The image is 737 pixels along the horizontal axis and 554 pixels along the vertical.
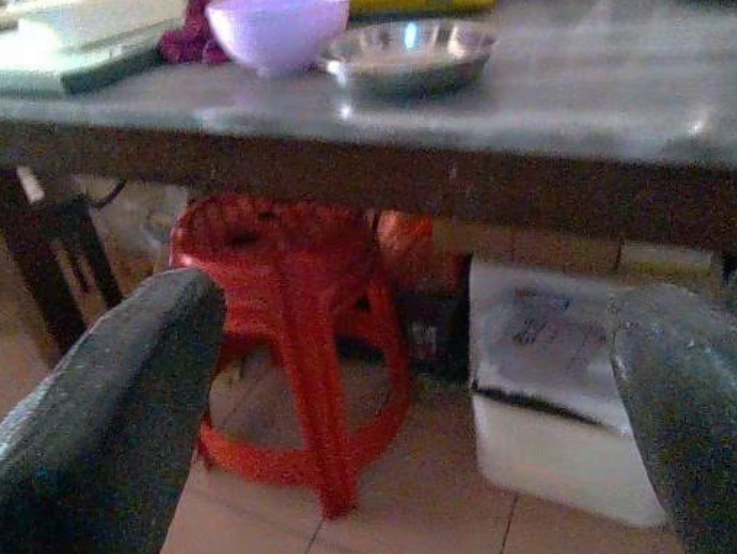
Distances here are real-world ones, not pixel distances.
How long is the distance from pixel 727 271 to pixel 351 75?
0.753 m

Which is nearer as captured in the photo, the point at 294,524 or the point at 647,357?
the point at 647,357

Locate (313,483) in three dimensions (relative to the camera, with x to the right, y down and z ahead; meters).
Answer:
(-0.086, 0.321, 0.929)

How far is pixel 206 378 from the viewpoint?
3.62 inches

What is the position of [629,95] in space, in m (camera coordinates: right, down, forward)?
(0.184, -0.128, 0.418)

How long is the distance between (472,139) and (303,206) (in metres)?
0.505

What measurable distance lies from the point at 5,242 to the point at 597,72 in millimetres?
766

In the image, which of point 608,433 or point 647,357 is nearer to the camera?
point 647,357

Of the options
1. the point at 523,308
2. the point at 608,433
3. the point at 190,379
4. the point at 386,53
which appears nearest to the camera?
the point at 190,379

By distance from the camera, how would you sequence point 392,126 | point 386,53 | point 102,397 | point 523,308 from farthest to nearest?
point 523,308, point 386,53, point 392,126, point 102,397

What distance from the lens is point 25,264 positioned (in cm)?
83.0

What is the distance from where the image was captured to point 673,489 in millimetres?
83

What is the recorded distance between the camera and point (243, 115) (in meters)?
0.474

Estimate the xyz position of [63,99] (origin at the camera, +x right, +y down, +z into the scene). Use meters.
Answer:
(-0.302, -0.175, 0.570)

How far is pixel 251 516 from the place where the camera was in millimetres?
980

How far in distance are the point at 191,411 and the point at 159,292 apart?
0.059 ft

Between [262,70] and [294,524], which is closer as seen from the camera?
[262,70]

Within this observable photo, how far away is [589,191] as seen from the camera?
41.6 centimetres

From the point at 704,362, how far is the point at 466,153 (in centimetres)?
37.7

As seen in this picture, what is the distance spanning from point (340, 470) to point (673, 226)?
0.655 metres

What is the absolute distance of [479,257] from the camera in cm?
103.0

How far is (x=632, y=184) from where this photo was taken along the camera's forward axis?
1.304 ft

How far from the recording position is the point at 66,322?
2.992 ft
